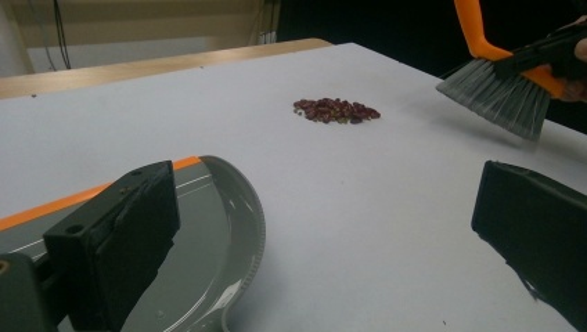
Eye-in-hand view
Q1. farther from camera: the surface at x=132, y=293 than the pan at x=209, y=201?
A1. Nope

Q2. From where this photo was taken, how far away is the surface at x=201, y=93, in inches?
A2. Close to 14.8 inches.

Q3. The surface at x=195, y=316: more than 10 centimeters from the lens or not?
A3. Yep

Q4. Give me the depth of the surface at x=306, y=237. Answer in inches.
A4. About 8.9 inches.

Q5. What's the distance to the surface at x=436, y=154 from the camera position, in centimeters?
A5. It's 35.5 centimeters away.

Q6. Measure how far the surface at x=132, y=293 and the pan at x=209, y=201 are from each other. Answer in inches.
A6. The distance is about 6.5 inches.

